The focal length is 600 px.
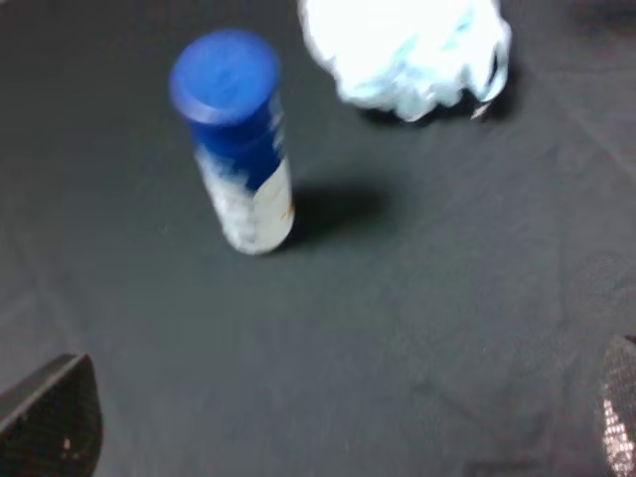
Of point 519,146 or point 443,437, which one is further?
point 519,146

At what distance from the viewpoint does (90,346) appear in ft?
1.372

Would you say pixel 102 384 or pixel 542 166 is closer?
pixel 102 384

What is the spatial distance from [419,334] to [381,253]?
0.212 feet

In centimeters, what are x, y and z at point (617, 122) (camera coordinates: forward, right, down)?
(48.0, 23.1, -9.4)

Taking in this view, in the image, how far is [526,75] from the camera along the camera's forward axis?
1.623 ft

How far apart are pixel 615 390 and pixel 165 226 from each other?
387 millimetres

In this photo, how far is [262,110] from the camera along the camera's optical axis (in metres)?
0.288

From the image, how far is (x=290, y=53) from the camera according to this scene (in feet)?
1.653

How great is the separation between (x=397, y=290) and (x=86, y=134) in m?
0.270

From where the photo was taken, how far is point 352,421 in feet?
1.320

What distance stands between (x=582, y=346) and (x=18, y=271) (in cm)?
40.1

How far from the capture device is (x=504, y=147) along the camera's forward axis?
1.552 ft

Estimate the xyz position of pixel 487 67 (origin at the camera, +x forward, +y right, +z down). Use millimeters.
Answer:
(431, 116, -124)

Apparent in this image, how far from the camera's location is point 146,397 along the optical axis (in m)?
0.110

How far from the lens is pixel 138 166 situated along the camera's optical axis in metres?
0.466

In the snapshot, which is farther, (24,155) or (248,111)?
(24,155)

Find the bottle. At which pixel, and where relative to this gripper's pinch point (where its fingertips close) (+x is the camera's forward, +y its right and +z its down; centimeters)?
[236, 138], offset (17.2, -4.6, -8.1)

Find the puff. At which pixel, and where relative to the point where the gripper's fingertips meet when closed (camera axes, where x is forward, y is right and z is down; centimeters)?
(407, 50), offset (28.8, 5.4, -16.0)
